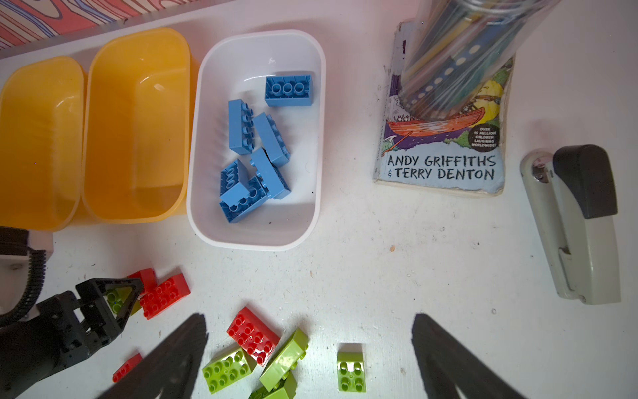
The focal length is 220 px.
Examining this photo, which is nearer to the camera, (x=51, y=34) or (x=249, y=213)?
(x=249, y=213)

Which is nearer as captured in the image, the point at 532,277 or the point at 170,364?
the point at 170,364

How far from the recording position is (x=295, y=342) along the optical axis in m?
0.266

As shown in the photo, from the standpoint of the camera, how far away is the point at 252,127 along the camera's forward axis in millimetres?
328

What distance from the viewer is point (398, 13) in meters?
0.312

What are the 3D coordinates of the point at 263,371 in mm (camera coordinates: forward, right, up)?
(278, -54, -202)

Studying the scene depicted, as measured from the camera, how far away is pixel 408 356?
0.886 feet

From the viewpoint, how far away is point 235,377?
0.285 metres

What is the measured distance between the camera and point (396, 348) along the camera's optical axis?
0.273m

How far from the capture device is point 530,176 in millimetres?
256

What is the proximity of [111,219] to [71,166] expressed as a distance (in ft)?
0.675

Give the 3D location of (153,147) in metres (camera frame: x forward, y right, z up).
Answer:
(0.361, -0.248, 0.077)

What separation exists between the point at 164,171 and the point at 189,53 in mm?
167

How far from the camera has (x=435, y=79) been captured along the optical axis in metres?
0.212

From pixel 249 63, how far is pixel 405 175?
0.829 feet

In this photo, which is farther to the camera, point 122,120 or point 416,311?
point 122,120

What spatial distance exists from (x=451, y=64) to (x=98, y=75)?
1.475 ft

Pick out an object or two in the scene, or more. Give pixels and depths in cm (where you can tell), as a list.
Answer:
- book (445, 162): 25.9 cm
- stapler (573, 224)
